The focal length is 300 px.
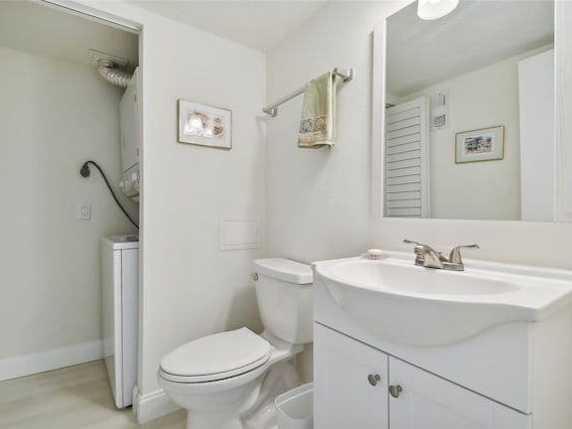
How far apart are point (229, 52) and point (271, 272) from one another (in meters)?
1.37

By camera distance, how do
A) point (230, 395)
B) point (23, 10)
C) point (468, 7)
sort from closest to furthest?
1. point (468, 7)
2. point (230, 395)
3. point (23, 10)

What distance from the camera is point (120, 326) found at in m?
1.60

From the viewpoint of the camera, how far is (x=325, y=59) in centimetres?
158

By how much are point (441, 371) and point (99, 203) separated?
7.75ft

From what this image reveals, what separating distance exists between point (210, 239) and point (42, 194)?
128 centimetres

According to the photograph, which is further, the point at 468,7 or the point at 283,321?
the point at 283,321

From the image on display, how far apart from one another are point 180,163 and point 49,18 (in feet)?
3.51

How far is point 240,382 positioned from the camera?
4.05ft

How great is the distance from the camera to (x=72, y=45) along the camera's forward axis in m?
1.89

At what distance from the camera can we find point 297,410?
128 cm

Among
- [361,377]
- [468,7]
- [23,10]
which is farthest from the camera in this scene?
[23,10]

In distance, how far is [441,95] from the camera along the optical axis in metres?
1.14

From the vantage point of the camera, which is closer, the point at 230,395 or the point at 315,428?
the point at 315,428

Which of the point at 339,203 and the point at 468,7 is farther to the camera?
the point at 339,203

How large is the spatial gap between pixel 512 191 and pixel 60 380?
2.61 metres

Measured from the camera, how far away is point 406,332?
722 mm

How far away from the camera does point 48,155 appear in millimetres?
2047

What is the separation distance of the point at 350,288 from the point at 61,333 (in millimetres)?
2269

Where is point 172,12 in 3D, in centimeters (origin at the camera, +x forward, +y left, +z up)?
(158, 60, 107)

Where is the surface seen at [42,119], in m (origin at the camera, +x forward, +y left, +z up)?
(2.03, 1.68, 0.66)

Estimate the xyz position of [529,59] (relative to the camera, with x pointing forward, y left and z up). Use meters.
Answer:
(0.92, -0.72, 0.46)

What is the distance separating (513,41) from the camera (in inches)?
37.8
